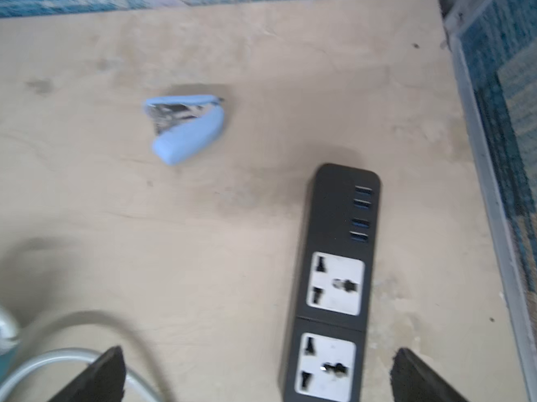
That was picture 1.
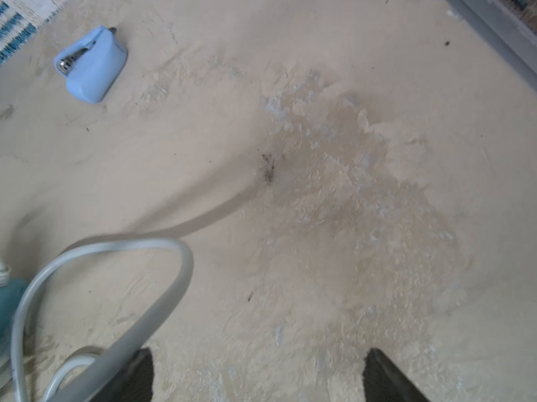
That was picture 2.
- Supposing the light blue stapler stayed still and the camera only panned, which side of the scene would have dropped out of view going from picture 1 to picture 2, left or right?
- Left.
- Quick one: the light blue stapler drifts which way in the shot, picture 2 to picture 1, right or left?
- Right.
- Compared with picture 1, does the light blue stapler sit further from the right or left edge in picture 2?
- Right.
